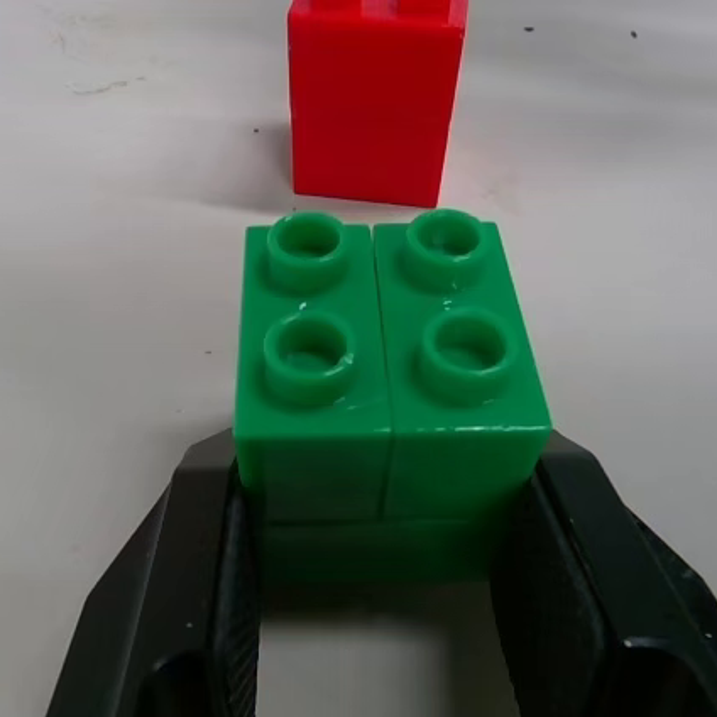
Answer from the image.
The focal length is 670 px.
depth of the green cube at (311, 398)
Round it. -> The depth is 7 centimetres.
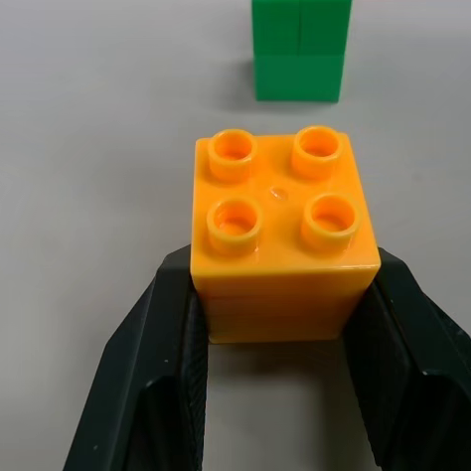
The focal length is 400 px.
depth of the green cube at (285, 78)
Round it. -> The depth is 13 centimetres.
